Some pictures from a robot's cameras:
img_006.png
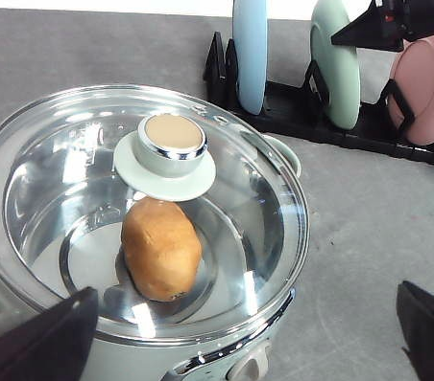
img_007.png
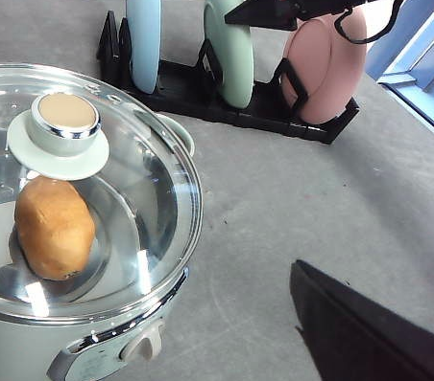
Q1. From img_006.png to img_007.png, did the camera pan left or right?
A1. right

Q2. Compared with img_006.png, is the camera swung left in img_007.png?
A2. no

